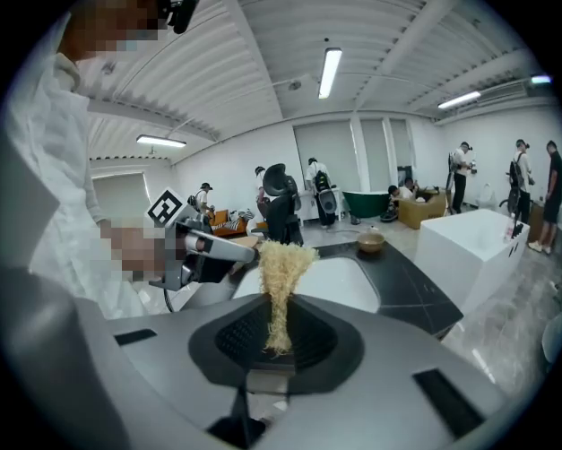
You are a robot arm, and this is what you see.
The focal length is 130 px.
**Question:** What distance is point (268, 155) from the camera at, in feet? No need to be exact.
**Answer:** Approximately 11 feet

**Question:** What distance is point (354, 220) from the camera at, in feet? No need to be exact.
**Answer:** Approximately 9 feet

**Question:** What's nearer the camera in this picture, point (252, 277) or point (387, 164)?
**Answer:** Point (252, 277)

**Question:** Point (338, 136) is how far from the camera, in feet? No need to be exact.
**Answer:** Approximately 10 feet

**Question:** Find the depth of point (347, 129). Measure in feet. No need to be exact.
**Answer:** Approximately 10 feet

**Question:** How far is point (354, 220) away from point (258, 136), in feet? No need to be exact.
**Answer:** Approximately 11 feet

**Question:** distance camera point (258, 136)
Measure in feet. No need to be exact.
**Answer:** Approximately 11 feet

